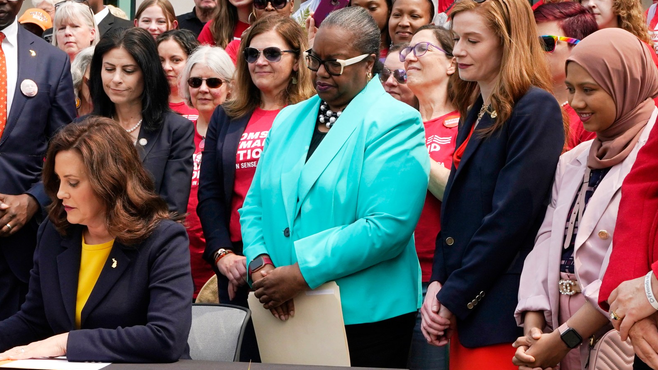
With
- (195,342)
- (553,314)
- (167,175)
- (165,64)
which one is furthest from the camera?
(165,64)

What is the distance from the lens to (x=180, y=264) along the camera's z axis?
3.03 m

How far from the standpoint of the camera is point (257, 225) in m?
3.64

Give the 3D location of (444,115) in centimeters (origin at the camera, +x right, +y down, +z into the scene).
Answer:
(50, -30, 418)

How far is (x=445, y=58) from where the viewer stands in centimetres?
428

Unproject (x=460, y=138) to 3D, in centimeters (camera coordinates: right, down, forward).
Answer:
(46, -16, 337)

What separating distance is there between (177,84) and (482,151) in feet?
8.69

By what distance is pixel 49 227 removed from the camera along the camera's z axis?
10.6ft

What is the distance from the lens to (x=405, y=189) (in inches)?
133

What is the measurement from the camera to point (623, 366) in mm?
2632

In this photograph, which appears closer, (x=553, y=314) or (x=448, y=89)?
(x=553, y=314)

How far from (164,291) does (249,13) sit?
3.66 meters

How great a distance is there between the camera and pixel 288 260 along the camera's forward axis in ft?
11.5

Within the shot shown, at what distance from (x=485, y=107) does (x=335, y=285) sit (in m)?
0.79

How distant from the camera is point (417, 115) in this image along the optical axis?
354 cm

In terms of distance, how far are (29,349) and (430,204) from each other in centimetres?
172

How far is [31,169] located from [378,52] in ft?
4.80

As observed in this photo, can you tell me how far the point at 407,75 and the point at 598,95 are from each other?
5.08 feet

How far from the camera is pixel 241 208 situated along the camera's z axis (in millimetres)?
3718

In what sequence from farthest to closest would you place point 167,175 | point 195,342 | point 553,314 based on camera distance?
point 167,175 > point 195,342 > point 553,314

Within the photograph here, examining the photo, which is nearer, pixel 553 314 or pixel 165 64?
pixel 553 314

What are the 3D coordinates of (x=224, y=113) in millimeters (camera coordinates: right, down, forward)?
(-466, -322, 4311)

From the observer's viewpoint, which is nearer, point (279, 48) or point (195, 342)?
point (195, 342)
